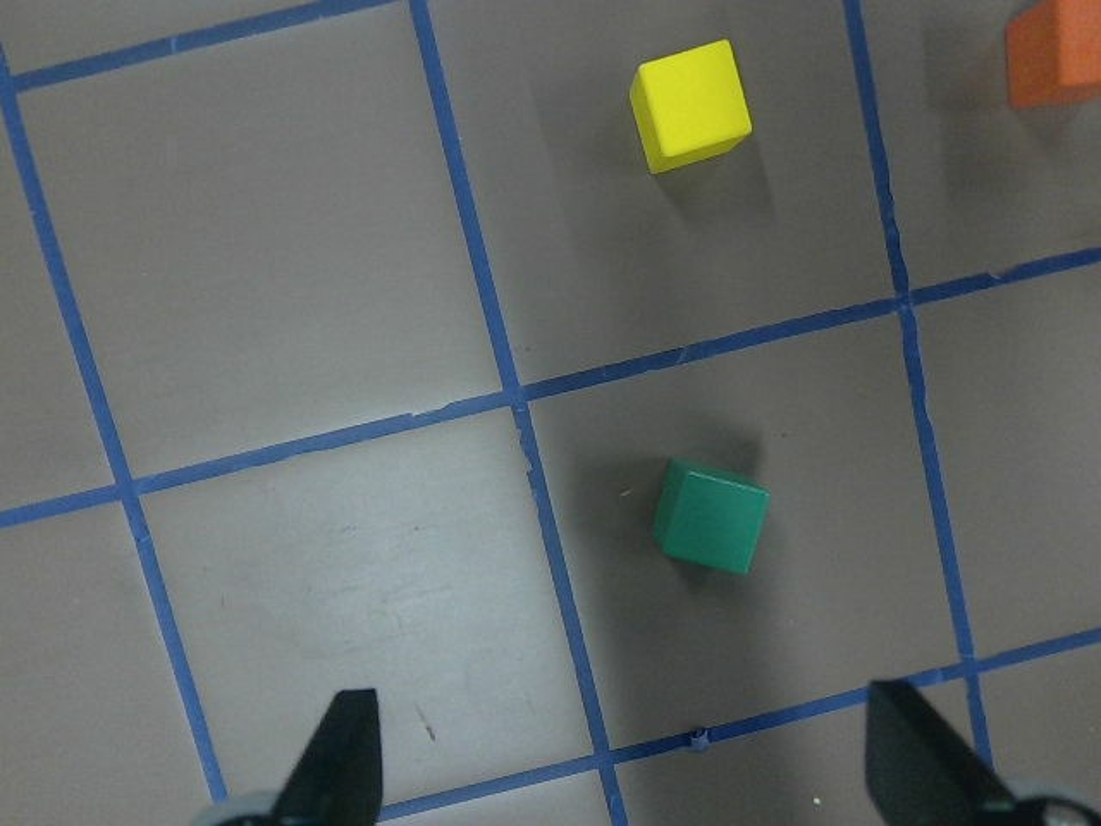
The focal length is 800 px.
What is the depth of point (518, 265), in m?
0.471
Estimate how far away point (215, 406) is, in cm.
47.4
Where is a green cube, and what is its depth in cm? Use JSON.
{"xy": [711, 517], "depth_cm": 44.3}
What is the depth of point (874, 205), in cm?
47.5
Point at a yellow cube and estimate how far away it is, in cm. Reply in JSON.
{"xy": [690, 104], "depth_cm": 41.7}
